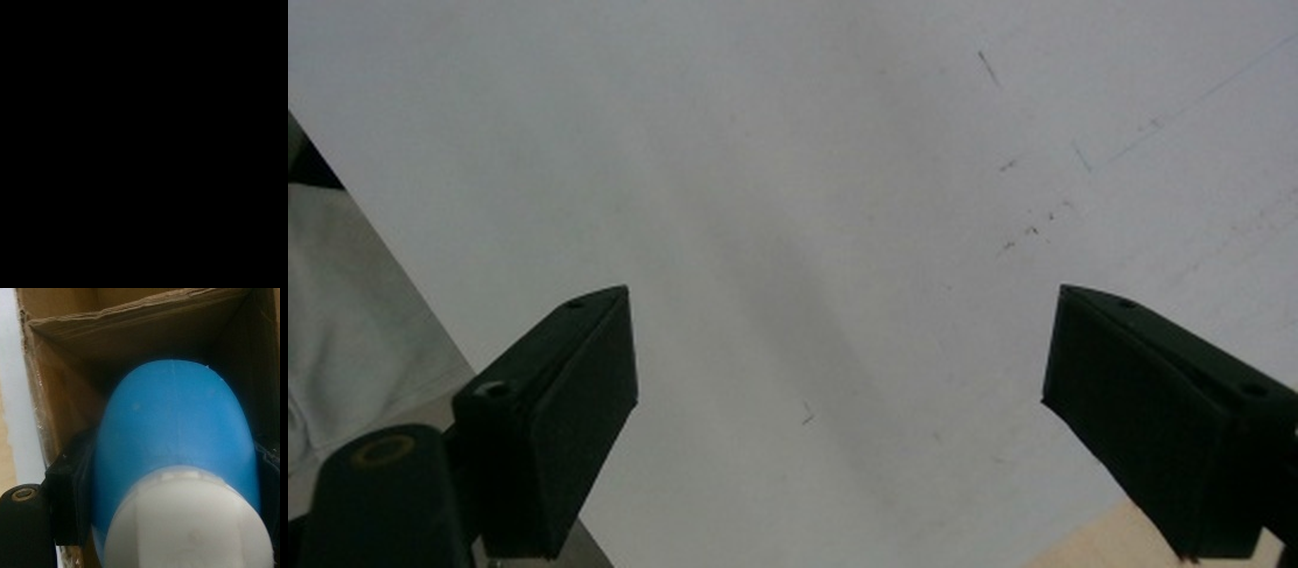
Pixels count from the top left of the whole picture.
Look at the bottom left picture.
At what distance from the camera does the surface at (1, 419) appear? Looks like 11.6 in.
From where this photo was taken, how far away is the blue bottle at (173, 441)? 2.7 in.
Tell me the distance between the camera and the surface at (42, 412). Around 4.0 in.
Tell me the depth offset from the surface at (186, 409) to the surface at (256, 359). It's 1.5 in farther away.
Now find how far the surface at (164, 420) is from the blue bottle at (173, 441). They're about 0.3 in apart.
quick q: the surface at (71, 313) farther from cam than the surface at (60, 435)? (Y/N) Y
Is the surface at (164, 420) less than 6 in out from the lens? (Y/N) Y
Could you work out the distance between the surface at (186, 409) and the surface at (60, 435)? Looks like 2.1 in.
